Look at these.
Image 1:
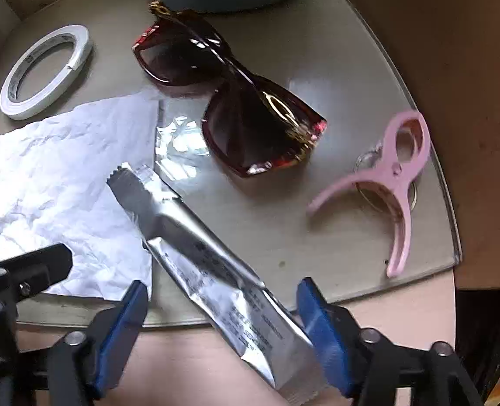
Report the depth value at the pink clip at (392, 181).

Roughly 12.4 centimeters.

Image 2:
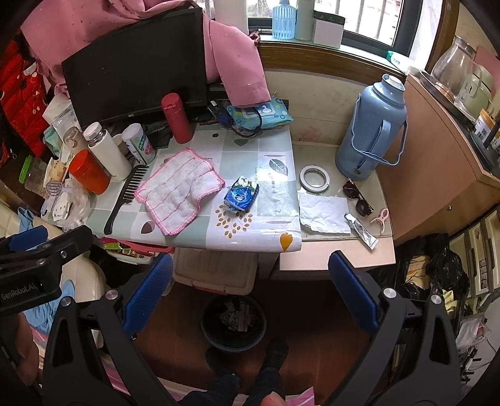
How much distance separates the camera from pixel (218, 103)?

Roughly 50.3 centimeters.

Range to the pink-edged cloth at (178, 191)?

Roughly 46.0 centimeters.

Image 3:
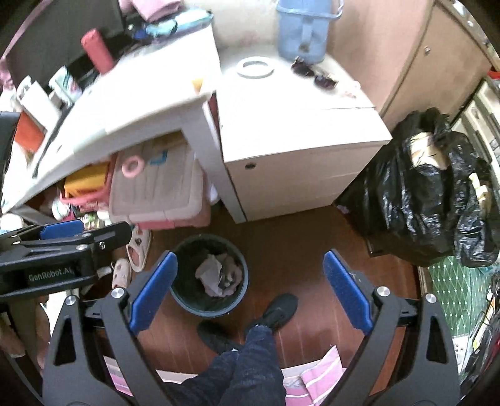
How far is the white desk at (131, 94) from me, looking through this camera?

Roughly 25.9 centimeters.

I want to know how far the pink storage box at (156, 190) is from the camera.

Roughly 41.4 centimeters.

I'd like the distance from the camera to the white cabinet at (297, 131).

Roughly 37.3 centimeters.

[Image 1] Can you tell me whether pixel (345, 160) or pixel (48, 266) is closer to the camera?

Pixel (48, 266).

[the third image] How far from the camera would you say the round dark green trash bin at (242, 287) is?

Roughly 53.9 centimeters.

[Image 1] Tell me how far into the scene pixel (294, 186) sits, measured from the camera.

Roughly 13.9 centimeters.

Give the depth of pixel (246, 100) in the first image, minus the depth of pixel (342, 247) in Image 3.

-72.0 centimeters.

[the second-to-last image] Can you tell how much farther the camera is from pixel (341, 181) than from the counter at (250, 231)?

Roughly 22.5 centimeters.

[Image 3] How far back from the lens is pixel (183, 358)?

Roughly 67.9 centimeters.

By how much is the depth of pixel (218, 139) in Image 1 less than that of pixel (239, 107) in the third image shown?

27.0 centimeters.

